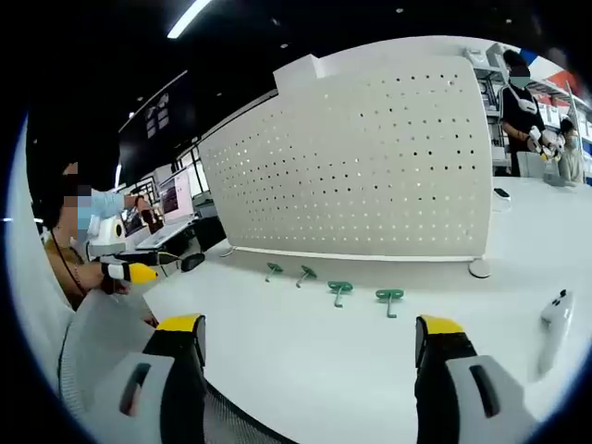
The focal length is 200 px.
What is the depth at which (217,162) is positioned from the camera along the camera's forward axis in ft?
1.637

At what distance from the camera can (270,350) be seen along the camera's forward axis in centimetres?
23.7

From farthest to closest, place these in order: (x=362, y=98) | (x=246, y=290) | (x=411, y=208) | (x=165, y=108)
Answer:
(x=165, y=108)
(x=246, y=290)
(x=411, y=208)
(x=362, y=98)

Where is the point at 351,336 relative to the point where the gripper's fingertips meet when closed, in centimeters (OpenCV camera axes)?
(4.9, 9.3, 10.4)

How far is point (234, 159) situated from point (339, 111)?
0.298m

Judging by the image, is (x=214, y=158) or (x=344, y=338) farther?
(x=214, y=158)

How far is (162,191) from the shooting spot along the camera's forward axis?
2.806ft

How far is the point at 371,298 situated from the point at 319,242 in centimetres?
18.6

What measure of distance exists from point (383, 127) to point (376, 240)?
21.2cm

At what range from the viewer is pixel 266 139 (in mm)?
389

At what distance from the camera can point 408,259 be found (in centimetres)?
34.7

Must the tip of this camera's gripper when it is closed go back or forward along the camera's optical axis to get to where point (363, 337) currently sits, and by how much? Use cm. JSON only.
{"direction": "forward", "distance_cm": 9.7}

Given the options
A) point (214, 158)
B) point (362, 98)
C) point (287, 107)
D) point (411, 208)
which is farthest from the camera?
point (214, 158)

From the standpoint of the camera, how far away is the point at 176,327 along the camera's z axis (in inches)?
3.03

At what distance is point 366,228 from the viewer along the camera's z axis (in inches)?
14.51

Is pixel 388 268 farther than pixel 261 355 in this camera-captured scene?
Yes

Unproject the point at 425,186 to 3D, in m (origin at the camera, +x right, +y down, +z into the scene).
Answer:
(0.198, -0.068, 0.280)

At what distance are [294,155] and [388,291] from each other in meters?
0.305

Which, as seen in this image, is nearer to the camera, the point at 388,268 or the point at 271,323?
the point at 271,323

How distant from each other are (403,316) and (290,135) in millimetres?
376

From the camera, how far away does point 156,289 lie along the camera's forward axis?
1.560ft

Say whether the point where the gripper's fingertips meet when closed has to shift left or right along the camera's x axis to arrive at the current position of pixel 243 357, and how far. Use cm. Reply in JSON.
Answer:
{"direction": "left", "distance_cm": 10.3}

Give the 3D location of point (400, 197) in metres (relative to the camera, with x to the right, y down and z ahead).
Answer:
(0.163, -0.052, 0.310)

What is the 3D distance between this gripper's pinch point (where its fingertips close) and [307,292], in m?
0.230

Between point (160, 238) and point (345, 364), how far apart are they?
33.00 inches

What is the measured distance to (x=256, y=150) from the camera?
1.361 ft

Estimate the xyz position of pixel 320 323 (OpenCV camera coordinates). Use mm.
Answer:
(20, 145, 269)
